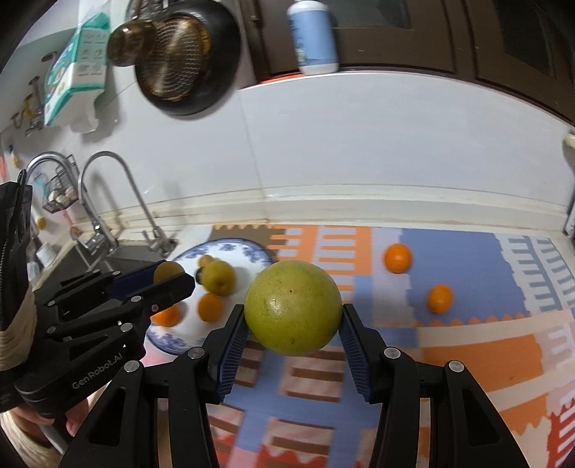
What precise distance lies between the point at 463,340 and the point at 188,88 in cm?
50.0

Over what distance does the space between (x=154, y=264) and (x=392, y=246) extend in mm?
268

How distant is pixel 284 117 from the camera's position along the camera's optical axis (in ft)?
1.063

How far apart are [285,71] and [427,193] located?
32.4 centimetres

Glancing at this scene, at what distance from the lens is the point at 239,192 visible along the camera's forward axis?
1.419ft

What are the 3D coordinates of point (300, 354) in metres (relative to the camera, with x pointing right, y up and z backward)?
(0.006, -0.055, -0.095)

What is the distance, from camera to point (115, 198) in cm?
54.4

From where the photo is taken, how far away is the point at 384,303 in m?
0.244

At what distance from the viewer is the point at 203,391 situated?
57 millimetres

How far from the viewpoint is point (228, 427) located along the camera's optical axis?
15.6cm

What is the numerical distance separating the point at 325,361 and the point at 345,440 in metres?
0.086

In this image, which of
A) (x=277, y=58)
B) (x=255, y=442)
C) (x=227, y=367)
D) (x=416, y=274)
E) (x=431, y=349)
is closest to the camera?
(x=227, y=367)

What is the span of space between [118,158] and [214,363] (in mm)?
416

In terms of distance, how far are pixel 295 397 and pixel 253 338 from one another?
8.5 centimetres

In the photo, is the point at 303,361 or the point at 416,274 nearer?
the point at 303,361

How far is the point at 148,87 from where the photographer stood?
284 mm

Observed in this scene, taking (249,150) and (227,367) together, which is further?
(249,150)

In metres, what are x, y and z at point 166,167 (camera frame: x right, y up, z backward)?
(-0.262, 0.147, -0.434)

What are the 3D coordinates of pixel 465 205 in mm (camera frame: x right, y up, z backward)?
(306, 55, -306)

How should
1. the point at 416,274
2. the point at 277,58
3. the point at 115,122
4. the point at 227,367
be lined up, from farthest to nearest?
1. the point at 115,122
2. the point at 277,58
3. the point at 416,274
4. the point at 227,367

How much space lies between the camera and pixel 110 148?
0.429 meters

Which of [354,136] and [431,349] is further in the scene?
[354,136]

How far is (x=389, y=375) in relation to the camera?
0.196ft
